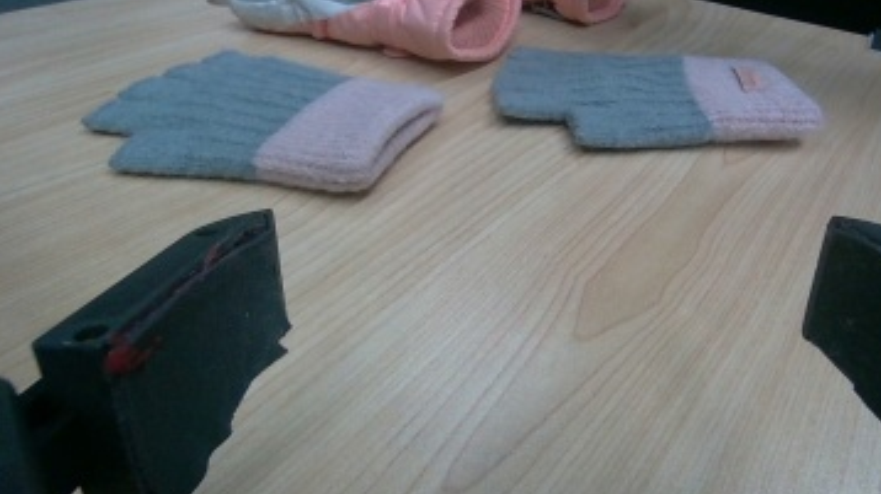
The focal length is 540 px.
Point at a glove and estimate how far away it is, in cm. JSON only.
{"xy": [247, 119], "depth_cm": 24.4}
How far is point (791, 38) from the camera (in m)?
0.380
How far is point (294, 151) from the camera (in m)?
0.219
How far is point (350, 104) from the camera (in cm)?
24.1
